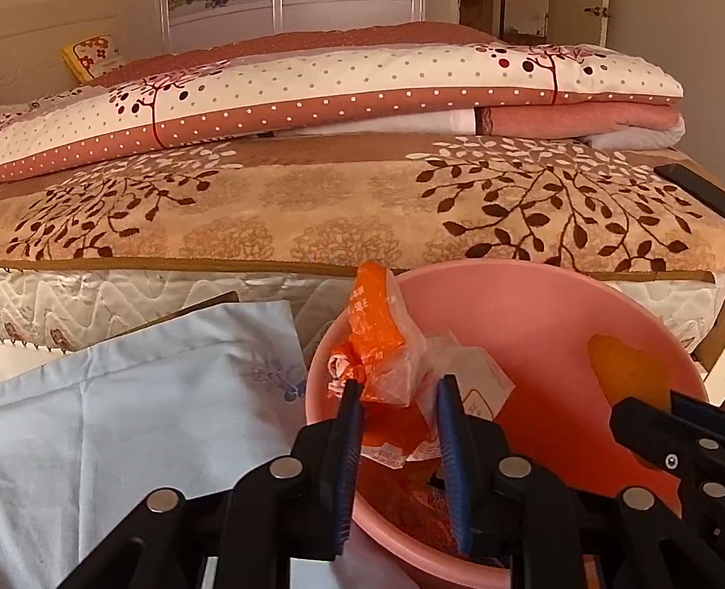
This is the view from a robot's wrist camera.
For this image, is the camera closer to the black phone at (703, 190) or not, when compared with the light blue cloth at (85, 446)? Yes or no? No.
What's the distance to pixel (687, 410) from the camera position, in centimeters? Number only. 11.5
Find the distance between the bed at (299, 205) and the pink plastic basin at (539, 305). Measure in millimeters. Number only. 262
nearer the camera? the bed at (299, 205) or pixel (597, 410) pixel (597, 410)
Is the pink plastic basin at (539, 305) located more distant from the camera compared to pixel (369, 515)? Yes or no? Yes.
